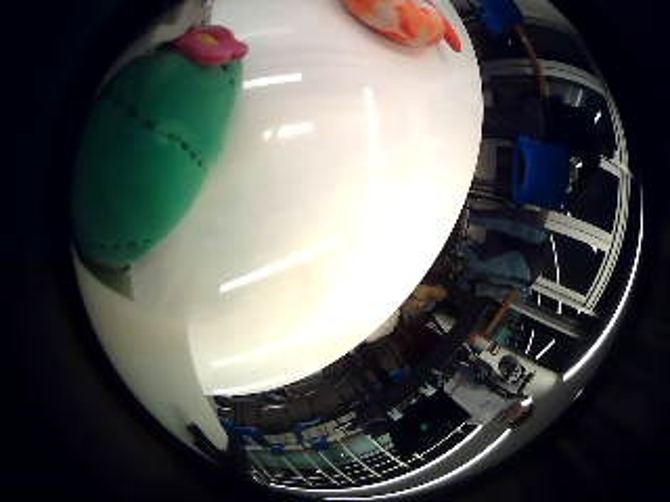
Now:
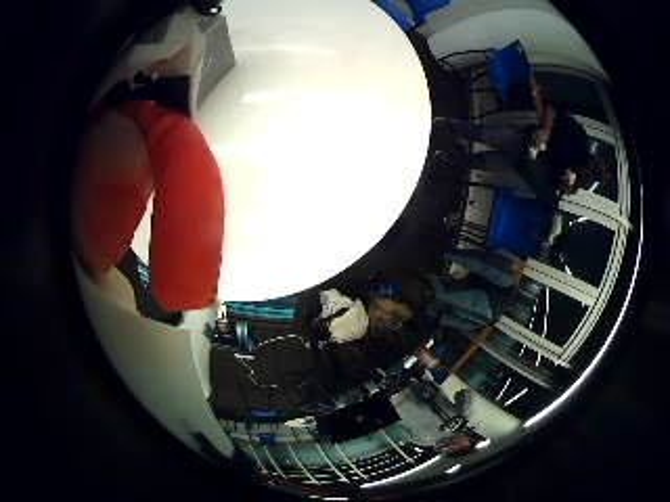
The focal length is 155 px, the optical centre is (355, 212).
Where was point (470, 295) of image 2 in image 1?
[504, 260]
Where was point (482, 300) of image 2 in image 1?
[518, 262]
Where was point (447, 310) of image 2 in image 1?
[479, 280]
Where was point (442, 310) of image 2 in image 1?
[475, 281]
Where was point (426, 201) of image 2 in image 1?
hidden
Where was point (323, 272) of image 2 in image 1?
[370, 325]
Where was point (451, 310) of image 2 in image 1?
[484, 279]
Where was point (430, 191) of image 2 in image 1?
hidden
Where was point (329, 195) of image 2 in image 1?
[360, 123]
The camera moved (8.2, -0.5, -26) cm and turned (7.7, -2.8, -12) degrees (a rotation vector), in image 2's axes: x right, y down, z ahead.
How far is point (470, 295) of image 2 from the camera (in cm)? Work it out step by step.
In image 1: (504, 260)
Lens distortion: too large to triangulate
Estimated depth ≈ 89.3 cm
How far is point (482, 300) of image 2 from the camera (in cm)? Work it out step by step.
In image 1: (518, 262)
Lens distortion: too large to triangulate
Estimated depth ≈ 83.3 cm
